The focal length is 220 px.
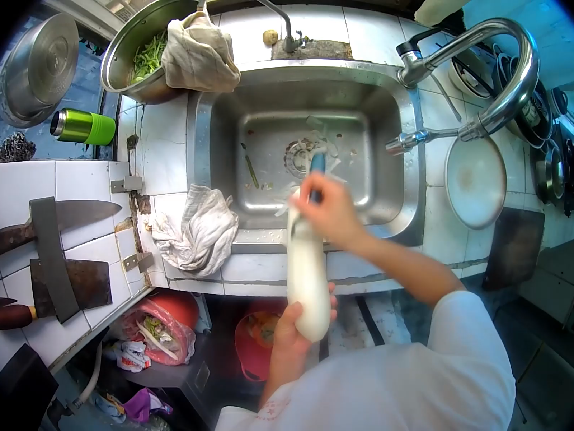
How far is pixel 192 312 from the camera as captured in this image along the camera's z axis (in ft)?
2.02

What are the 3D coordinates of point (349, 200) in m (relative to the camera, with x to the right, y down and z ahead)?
(0.086, -0.021, 0.297)

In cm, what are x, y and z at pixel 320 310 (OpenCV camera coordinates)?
(5.0, 14.1, 30.5)

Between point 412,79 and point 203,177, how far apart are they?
49.0cm

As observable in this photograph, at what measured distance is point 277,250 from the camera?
445 mm

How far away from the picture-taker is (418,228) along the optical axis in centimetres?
42.3

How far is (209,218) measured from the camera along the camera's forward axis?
429 mm

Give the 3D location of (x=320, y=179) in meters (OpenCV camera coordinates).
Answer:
(0.047, -0.051, 0.306)

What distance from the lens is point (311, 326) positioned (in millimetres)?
294

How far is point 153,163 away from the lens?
0.43m

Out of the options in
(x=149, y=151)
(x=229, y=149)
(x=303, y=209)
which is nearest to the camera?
(x=303, y=209)

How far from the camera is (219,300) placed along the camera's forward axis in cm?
85.9

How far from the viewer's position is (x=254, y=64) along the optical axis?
39.3 centimetres

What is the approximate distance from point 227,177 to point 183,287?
32.1 centimetres

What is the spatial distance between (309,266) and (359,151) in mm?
421

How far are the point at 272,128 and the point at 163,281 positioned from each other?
512 millimetres

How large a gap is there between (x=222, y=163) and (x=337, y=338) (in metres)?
0.56

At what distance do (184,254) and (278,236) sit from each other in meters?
0.19

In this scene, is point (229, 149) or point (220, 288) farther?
point (229, 149)

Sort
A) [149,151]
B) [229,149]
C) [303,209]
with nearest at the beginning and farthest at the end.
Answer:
[303,209]
[149,151]
[229,149]

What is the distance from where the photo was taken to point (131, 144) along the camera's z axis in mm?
422

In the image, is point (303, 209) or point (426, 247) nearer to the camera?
point (303, 209)
